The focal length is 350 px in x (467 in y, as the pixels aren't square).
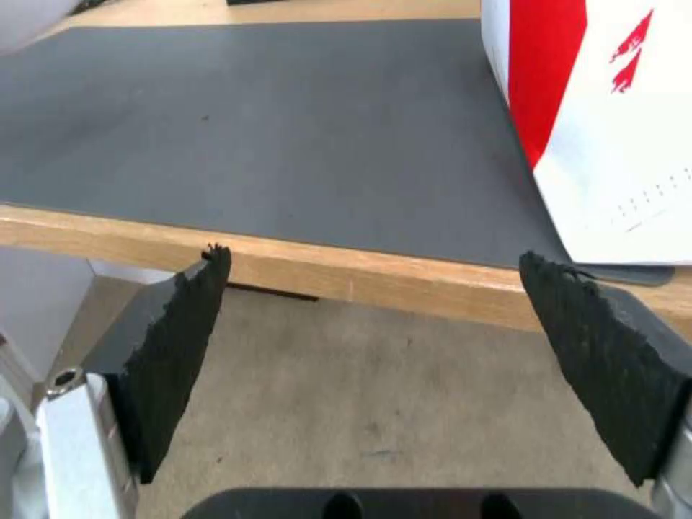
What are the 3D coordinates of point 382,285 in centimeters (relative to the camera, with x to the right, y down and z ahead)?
(2.4, 1.1, 24.5)

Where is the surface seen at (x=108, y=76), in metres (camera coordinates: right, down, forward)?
(-0.330, -0.195, 0.487)

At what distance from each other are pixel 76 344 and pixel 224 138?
122.9cm

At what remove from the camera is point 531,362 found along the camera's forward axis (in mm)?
1056

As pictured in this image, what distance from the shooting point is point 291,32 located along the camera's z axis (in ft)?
1.765

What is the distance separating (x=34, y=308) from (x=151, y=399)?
1.417m

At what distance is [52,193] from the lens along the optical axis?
0.321m

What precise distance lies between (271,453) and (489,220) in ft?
2.773

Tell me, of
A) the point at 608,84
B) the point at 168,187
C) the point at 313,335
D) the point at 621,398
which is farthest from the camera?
the point at 313,335

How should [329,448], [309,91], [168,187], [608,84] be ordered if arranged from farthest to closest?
[329,448] → [309,91] → [168,187] → [608,84]

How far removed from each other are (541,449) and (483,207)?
856 mm

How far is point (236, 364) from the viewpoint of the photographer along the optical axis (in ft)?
3.638

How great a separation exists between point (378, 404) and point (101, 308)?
1.067 m

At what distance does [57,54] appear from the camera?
561 mm

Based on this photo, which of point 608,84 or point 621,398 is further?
point 608,84

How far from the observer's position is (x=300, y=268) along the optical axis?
25.5 cm

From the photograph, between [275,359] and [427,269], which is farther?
[275,359]

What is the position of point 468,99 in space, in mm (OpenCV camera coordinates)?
(124, -126, 362)

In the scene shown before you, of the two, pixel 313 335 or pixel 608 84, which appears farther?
pixel 313 335

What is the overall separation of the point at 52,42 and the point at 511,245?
2.505ft

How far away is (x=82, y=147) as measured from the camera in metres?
0.367

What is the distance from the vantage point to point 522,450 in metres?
0.909

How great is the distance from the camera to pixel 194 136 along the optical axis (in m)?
0.361
